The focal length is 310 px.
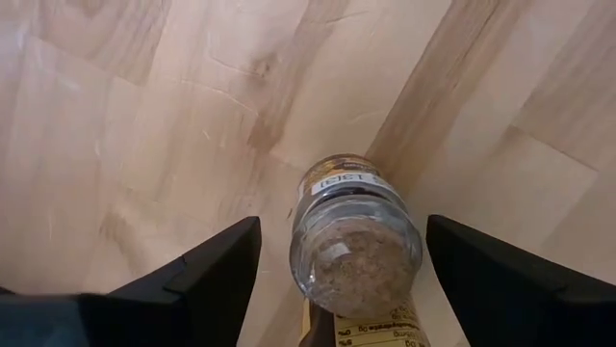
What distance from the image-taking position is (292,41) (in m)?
0.12

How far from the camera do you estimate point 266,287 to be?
0.15 m

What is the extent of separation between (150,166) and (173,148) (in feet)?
0.04

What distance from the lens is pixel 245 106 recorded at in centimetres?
12.7

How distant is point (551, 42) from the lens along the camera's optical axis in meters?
0.12

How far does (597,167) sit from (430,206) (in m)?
0.07

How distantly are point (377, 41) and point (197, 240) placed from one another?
0.384 feet

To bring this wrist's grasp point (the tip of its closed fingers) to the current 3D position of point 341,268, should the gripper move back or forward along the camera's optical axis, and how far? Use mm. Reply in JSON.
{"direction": "back", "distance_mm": 23}

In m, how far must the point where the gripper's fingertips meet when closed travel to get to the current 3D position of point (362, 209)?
0.02

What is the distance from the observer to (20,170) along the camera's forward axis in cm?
13.8

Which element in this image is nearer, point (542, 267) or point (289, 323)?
point (542, 267)

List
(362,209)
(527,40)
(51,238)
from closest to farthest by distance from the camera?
(362,209)
(527,40)
(51,238)

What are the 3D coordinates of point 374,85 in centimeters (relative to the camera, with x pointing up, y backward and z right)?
(3.6, -12.3, 2.5)

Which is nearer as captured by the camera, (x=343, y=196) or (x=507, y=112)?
(x=343, y=196)

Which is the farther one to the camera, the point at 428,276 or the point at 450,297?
the point at 428,276

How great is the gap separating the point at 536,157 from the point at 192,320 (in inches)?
5.62

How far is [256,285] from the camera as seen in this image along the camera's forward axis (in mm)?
155

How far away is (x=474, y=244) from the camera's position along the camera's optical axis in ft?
0.26

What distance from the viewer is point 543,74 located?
120 millimetres

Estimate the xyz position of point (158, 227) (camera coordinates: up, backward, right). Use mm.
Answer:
(-24, -146, -71)

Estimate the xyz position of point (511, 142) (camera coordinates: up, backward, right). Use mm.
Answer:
(14, -129, 84)

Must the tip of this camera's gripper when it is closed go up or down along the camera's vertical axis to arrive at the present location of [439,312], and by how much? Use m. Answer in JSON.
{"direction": "down", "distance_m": 0.050}

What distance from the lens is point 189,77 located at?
12.4 cm

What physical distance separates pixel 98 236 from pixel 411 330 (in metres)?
0.14

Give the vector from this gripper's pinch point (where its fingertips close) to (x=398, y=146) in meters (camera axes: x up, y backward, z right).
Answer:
(0.032, -0.021, 0.027)

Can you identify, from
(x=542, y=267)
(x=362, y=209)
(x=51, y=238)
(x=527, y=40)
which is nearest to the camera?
(x=542, y=267)

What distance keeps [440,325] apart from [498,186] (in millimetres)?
78
